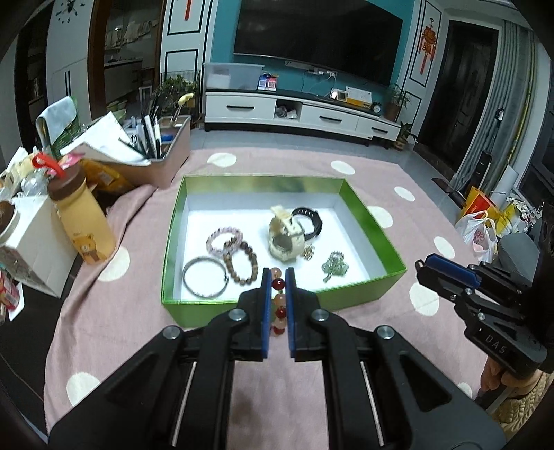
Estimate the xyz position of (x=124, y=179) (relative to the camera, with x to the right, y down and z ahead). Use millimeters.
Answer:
(-295, -77, 330)

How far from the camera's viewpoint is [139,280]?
0.239m

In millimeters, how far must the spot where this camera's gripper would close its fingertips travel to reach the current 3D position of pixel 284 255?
166

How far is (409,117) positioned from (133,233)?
3.029 meters

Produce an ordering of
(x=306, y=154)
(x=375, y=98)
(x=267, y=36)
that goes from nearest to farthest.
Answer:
(x=306, y=154) < (x=267, y=36) < (x=375, y=98)

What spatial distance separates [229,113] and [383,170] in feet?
4.873

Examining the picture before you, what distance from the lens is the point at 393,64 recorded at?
5.348 feet

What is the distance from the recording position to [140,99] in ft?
8.561

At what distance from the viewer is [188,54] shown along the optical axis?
1396 millimetres

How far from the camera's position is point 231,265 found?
281 mm

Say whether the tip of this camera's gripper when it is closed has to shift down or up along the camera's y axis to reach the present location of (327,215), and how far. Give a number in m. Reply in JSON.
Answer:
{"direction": "up", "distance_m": 0.042}

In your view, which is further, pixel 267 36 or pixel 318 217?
pixel 267 36

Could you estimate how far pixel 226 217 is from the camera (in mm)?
351

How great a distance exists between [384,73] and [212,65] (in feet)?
5.876

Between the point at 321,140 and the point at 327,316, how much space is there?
2.088 metres

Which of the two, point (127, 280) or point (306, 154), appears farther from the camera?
point (306, 154)

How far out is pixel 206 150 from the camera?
1.726 feet

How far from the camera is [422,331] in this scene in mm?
236

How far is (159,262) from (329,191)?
309 millimetres

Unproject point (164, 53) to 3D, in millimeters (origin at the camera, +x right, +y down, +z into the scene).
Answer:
(-1049, -1559, 1319)

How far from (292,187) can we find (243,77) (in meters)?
1.619

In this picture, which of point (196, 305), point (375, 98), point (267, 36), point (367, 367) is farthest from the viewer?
point (375, 98)

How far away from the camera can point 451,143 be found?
2043 mm

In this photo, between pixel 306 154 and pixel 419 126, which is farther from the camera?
pixel 419 126

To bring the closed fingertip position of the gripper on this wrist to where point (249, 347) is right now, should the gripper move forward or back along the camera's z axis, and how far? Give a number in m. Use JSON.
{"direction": "back", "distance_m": 0.063}

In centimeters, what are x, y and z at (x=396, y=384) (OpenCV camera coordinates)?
(3.5, 4.8, 4.1)

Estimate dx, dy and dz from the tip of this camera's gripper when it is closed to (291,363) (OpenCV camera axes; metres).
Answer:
(0.017, 0.127, 0.069)
